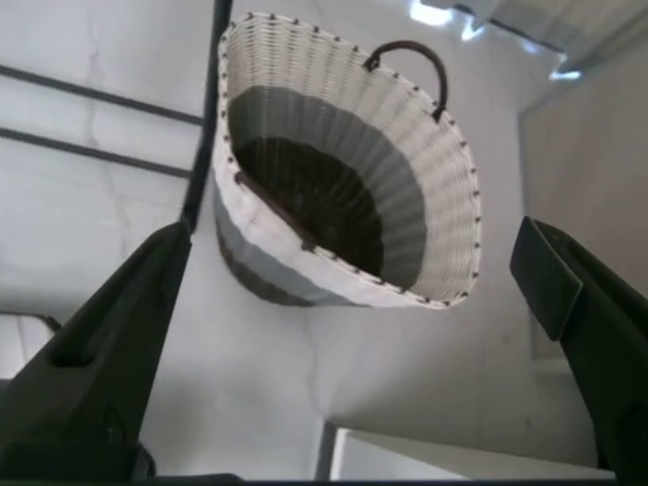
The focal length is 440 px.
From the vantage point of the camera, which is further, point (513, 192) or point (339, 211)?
point (513, 192)

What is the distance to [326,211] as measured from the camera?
40.59 inches

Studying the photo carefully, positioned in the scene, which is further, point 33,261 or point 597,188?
point 597,188

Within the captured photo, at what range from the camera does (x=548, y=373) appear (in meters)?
1.158

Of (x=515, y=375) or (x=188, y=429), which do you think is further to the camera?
(x=515, y=375)

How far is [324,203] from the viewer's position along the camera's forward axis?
1029mm

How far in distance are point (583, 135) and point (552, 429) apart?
0.780m

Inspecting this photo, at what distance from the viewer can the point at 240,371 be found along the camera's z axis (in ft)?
3.019

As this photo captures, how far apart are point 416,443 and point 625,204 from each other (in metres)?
0.732

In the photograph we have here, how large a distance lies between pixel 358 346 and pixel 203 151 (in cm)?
57.5

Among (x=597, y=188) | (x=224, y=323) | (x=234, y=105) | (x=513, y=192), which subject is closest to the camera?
(x=234, y=105)

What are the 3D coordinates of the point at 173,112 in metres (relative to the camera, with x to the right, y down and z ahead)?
(-0.357, -0.308, 1.021)

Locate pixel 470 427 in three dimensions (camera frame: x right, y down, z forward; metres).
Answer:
(0.355, 0.448, 1.057)

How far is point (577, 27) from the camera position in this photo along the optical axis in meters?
1.429

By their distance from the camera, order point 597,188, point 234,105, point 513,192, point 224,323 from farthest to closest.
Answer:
point 513,192, point 597,188, point 224,323, point 234,105

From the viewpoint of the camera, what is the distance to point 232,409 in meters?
0.897

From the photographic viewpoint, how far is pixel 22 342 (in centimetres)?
59.6

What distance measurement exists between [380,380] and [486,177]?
0.675 meters

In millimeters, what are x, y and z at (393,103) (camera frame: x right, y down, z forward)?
(115, -233, 726)

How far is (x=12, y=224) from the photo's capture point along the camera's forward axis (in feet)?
2.803

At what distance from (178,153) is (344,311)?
1.747 ft

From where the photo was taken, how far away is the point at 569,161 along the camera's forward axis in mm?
1187
